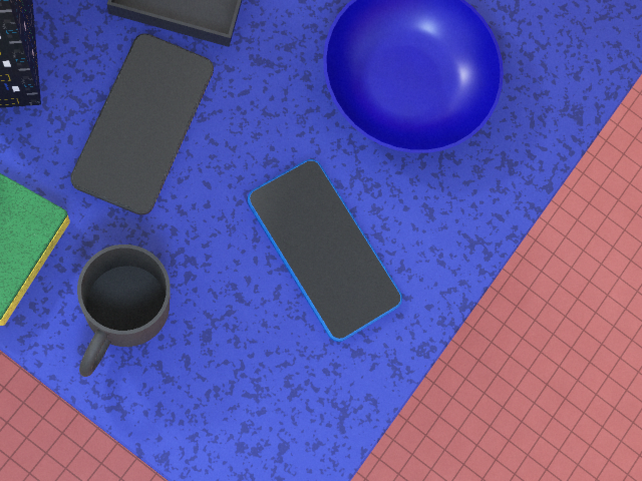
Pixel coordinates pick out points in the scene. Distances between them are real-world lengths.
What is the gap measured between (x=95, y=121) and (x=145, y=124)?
44mm

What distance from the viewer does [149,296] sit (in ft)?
3.102

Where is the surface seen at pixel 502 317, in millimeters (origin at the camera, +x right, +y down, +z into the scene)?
(303, 128, 1840)

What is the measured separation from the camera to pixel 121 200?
3.139ft

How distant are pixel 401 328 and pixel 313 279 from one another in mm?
90

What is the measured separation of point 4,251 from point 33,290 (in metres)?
0.047

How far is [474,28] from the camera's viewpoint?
1.016 m

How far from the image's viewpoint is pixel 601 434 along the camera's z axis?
5.964 ft

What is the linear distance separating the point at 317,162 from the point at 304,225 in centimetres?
6.0

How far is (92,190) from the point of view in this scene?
0.955 meters

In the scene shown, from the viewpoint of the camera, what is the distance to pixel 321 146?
1.002 m

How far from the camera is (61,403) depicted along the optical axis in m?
1.709

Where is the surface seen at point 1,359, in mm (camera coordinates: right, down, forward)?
(-498, 185, 1712)

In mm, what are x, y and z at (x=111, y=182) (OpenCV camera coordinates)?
(-183, -50, 959)

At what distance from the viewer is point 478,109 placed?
3.290 feet

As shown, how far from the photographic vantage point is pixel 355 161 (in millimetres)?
1003
